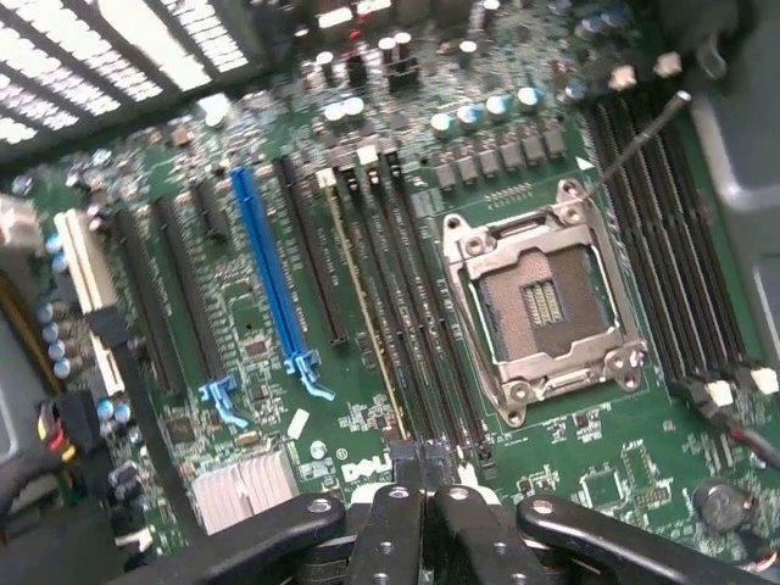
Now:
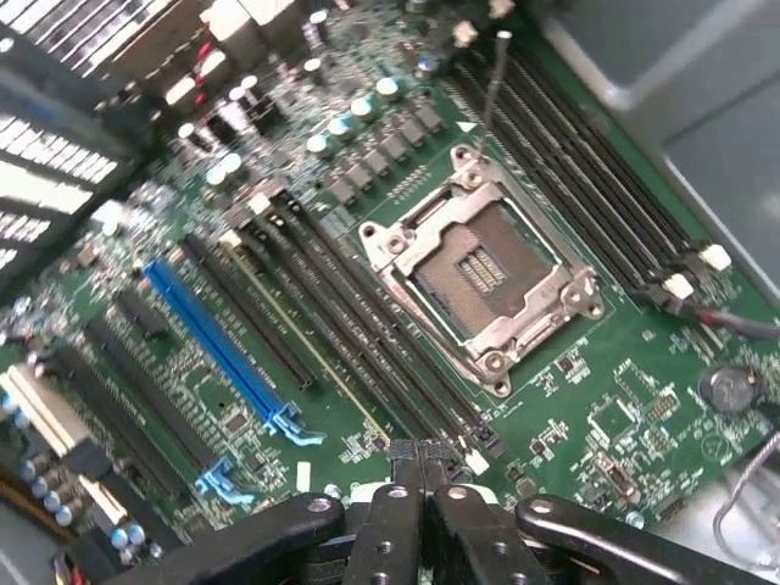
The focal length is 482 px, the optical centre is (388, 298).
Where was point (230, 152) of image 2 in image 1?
[356, 96]
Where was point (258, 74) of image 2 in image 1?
[412, 34]
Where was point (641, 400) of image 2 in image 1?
[637, 482]
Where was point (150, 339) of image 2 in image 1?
[209, 238]
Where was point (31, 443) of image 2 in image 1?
[58, 287]
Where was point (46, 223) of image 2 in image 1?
[159, 90]
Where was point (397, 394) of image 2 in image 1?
[418, 384]
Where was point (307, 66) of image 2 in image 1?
[463, 46]
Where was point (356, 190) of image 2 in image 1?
[458, 181]
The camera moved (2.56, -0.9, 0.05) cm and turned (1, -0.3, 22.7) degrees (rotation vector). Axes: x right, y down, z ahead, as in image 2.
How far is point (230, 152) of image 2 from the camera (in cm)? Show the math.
In image 1: (356, 96)
Lens distortion: small
Corrected for the turn = (356, 96) rotated by (-1, 0.3, -22.7) degrees = (285, 133)
Parallax in x = 285 − 230 = 55 px
Pixels from centre = 285 − 388 = -103 px
Depth = (focal length × move right − pixels from centre × move ahead) ÷ parallax = (482 × 2.56 − (-103) × 0.05) ÷ 55 = (1233.92 − (-5.15)) ÷ 55 = 1239.07 ÷ 55 = 22.5 cm
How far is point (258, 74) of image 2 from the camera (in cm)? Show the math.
In image 1: (412, 34)
Lens distortion: small
Corrected for the turn = (412, 34) rotated by (-1, 0.3, -22.7) degrees = (313, 55)
Parallax in x = 313 − 258 = 55 px
Pixels from centre = 313 − 388 = -75 px
Depth = (focal length × move right − pixels from centre × move ahead) ÷ parallax = (482 × 2.56 − (-75) × 0.05) ÷ 55 = (1233.92 − (-3.75)) ÷ 55 = 1237.67 ÷ 55 = 22.5 cm
